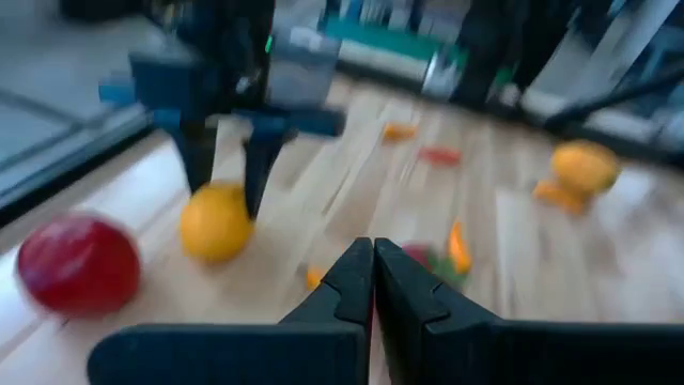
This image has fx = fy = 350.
the lemon how wide
(a) 0.026 meters (b) 0.052 meters
(b) 0.052 meters
How far is the lemon from where the picture was taken?
(a) 0.260 meters (b) 0.390 meters
(a) 0.260 meters
